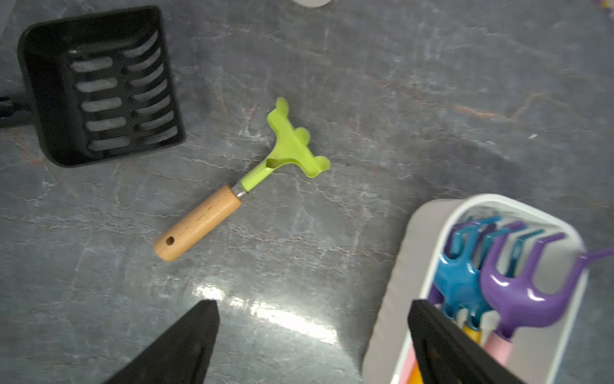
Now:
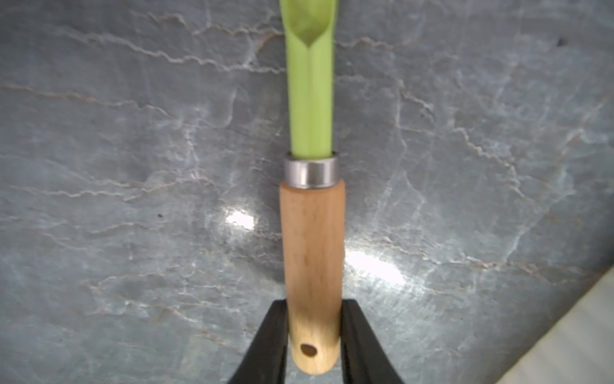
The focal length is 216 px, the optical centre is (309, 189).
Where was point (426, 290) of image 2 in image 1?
[322, 266]
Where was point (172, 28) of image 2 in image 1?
[221, 158]
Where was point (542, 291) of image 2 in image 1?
[377, 266]
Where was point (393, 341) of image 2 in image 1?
[311, 302]
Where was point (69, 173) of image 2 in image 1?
[166, 206]
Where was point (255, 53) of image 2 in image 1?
[247, 166]
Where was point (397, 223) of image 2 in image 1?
[304, 230]
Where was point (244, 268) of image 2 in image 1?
[234, 254]
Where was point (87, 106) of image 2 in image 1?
[184, 181]
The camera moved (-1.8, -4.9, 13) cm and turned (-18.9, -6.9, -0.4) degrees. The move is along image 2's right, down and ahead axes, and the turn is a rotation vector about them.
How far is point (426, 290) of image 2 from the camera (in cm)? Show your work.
Same point in image 1: (322, 266)
Lens distortion: small
Corrected for the turn = (322, 266) rotated by (18.9, 6.9, 0.4) degrees = (347, 192)
Parallax in y = 192 - 290 = -98 px
Pixels from centre = 192 - 189 = 3 px
Depth = (focal length * move down - pixels from centre * move ahead) / parallax = (216 * (-4.9) - 3 * 13) / (-98) = (-1058.4 - 39) / (-98) = -1097.4 / (-98) = 11.2 cm
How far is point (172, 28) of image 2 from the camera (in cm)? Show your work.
Same point in image 1: (221, 158)
Lens distortion: small, but non-square pixels can throw off triangulation
Depth ~ 6.7 cm
